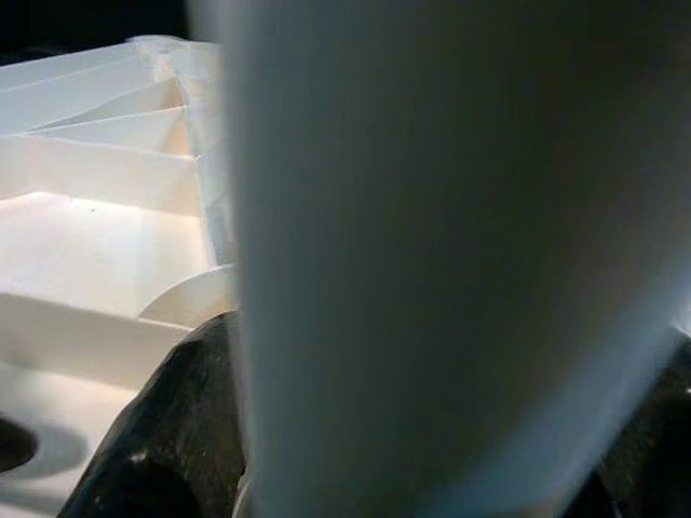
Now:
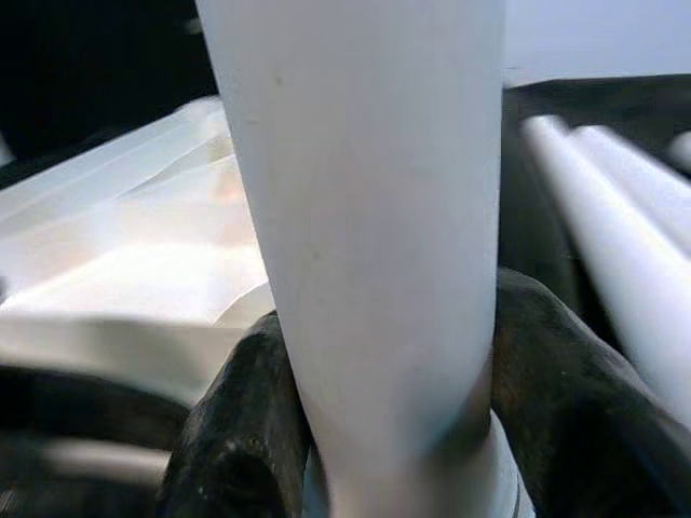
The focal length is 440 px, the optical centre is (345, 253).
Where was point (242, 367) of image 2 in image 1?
on the gripper
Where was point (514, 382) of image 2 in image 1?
on the gripper
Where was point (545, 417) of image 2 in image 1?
moved
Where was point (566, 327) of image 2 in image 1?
on the gripper
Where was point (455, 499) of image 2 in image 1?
out of view
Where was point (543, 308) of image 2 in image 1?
on the gripper
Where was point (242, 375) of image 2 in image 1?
on the gripper
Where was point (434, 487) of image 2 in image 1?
out of view
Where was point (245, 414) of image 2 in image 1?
on the gripper
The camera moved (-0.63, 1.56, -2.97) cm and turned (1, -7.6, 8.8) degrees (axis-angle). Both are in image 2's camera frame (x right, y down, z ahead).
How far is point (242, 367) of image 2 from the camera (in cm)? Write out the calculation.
Match in image 1: it moves with the camera, so can't triangulate
Depth: about 6.8 cm
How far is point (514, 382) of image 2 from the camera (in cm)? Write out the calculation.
Match in image 1: it moves with the camera, so can't triangulate
Depth: about 6.7 cm
